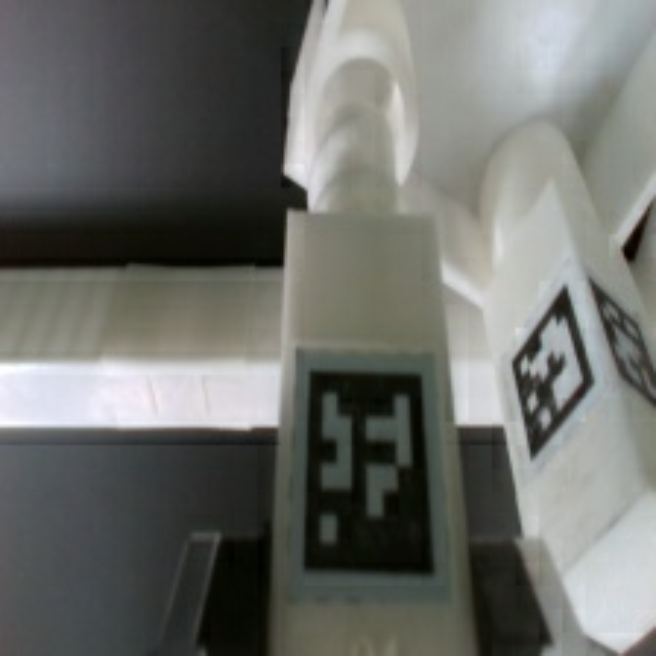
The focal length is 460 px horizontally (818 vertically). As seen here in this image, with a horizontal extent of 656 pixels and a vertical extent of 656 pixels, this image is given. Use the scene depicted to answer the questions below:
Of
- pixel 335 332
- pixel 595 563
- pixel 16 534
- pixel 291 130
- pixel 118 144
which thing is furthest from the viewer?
pixel 16 534

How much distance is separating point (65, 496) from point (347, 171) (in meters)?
0.226

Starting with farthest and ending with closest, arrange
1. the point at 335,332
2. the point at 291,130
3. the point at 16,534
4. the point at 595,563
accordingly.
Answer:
1. the point at 16,534
2. the point at 291,130
3. the point at 595,563
4. the point at 335,332

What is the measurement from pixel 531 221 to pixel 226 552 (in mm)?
112

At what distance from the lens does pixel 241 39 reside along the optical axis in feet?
0.500

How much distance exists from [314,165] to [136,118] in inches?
3.55

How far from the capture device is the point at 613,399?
10.8 cm

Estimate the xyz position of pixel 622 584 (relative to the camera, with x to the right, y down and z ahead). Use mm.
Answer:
(66, 34, 106)

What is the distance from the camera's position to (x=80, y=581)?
0.941 ft

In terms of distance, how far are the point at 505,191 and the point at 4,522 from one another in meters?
0.281

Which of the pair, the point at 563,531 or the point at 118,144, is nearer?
the point at 563,531

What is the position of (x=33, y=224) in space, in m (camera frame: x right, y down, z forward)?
(-0.117, -0.022, 0.181)

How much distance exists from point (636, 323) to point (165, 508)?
22.6 centimetres

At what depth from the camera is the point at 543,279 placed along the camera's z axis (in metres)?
0.136

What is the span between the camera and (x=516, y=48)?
0.492 feet

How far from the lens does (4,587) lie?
0.953 ft

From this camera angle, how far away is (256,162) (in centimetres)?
17.0

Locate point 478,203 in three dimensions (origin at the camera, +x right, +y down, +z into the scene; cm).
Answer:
(5.5, -2.5, 17.3)

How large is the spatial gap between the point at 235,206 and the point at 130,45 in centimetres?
4.7

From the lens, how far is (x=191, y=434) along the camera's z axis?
231 millimetres

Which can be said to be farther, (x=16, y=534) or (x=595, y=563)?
(x=16, y=534)

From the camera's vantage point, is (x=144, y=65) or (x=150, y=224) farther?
(x=150, y=224)

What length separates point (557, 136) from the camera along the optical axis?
15.7 centimetres
